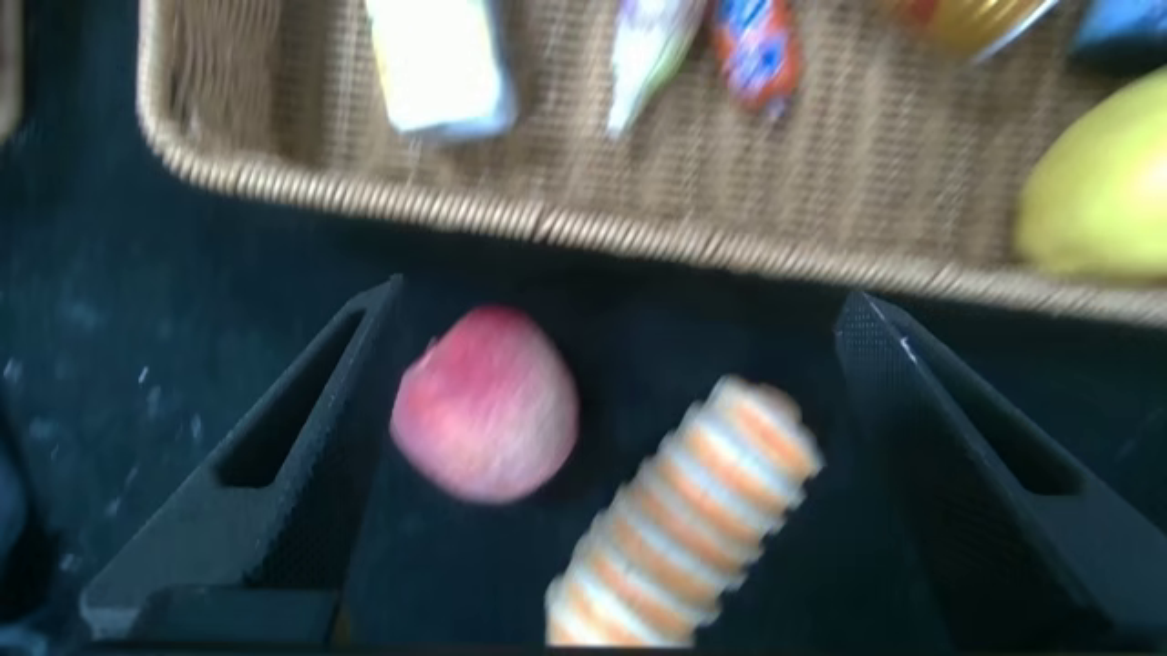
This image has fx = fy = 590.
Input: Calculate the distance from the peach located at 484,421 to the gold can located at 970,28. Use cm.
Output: 21.0 centimeters
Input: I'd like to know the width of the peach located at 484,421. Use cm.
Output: 6.7 centimeters
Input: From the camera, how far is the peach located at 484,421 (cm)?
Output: 20.3 centimeters
